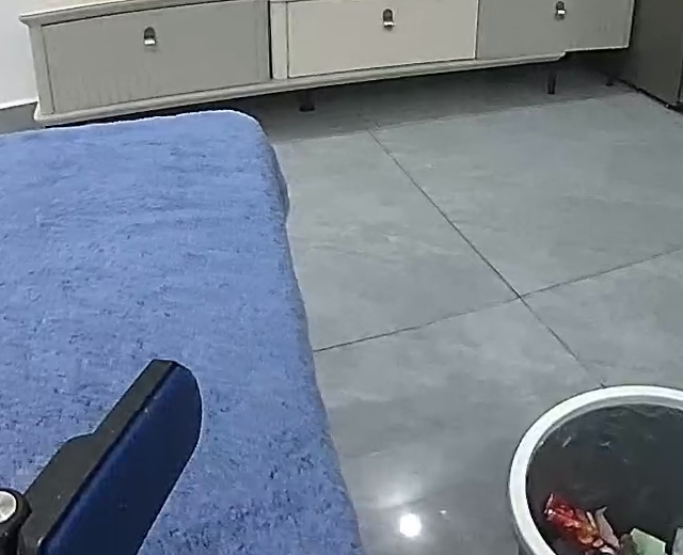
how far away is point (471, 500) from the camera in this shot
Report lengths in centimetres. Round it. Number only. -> 80
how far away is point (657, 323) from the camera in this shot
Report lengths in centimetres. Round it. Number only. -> 104
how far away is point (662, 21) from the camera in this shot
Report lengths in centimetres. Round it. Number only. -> 177
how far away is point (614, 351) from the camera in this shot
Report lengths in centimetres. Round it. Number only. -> 100
